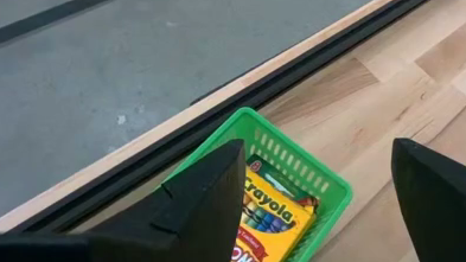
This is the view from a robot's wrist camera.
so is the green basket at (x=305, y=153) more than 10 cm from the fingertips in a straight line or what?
Yes

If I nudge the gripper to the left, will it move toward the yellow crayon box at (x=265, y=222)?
Yes

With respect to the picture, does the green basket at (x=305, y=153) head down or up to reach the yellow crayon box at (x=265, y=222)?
down

